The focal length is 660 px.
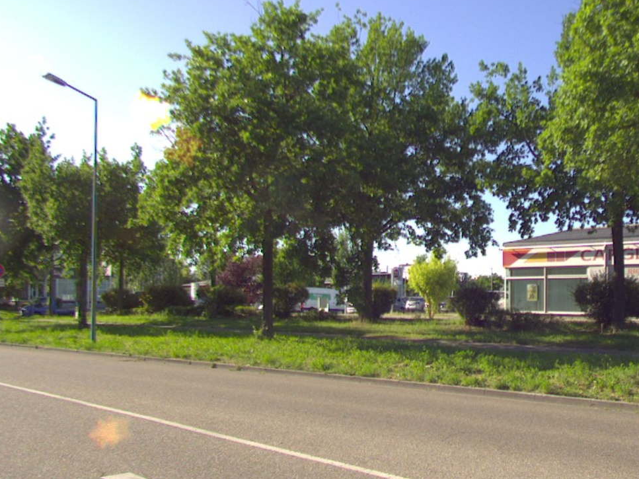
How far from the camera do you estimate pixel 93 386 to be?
515 inches

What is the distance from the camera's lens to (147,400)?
35.7ft

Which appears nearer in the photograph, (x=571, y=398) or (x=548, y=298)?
(x=571, y=398)

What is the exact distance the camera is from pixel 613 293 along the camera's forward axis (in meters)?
20.8

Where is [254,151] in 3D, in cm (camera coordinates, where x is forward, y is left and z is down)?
(1739, 157, -214)

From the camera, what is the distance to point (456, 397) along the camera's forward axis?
1106 centimetres

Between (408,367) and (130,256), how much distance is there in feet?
107

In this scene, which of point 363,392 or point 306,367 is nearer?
point 363,392

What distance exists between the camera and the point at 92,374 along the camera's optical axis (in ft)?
51.8

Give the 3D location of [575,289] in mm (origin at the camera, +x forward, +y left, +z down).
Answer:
(21833, -8864, 1647)

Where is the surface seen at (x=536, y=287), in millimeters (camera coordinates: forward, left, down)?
(34763, -11911, 2545)

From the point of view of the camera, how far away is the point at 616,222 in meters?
20.2

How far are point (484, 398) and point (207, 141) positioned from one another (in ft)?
33.4

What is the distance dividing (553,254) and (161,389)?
1032 inches

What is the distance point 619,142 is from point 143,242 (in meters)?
38.1

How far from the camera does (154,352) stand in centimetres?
1994

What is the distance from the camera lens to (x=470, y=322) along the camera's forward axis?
83.9 ft

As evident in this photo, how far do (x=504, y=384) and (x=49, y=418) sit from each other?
23.1 ft

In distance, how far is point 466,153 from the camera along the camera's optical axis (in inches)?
1091

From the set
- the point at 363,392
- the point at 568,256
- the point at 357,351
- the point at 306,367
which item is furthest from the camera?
the point at 568,256

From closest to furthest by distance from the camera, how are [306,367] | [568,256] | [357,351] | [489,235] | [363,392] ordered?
[363,392]
[306,367]
[357,351]
[489,235]
[568,256]

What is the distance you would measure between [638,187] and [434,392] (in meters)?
9.03

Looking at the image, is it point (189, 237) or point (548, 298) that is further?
point (548, 298)
